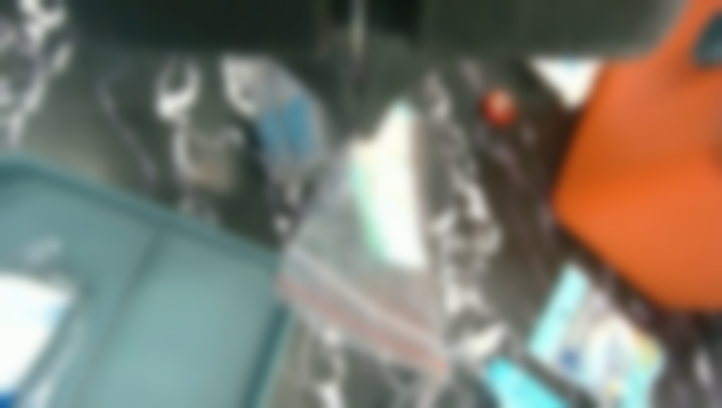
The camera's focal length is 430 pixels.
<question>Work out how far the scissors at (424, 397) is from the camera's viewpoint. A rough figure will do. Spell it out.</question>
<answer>ten inches</answer>
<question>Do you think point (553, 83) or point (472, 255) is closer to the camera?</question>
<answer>point (472, 255)</answer>
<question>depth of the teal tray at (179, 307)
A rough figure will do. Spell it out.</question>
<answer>eight inches</answer>
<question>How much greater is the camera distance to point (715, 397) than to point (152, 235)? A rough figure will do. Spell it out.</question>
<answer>six inches</answer>
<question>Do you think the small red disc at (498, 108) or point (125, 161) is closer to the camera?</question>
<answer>point (125, 161)</answer>
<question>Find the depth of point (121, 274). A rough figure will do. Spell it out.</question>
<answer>eight inches</answer>
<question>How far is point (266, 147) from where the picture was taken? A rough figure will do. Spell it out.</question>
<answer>ten inches</answer>
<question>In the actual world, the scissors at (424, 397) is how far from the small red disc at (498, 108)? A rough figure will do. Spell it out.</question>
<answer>eight inches</answer>
